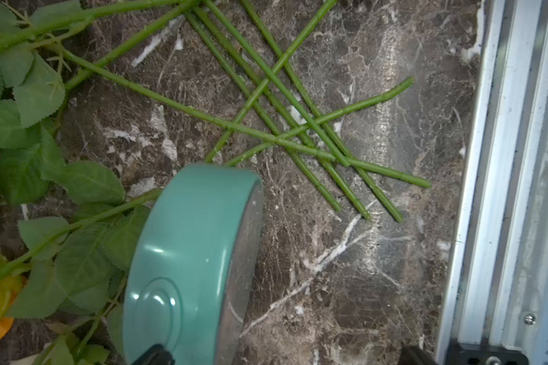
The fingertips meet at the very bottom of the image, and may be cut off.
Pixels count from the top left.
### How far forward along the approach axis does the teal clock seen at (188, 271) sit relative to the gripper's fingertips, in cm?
Around 2.4 cm forward.

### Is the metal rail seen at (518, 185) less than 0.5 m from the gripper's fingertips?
yes

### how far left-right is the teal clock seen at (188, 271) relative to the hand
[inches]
Just about 1.6 in to the left.

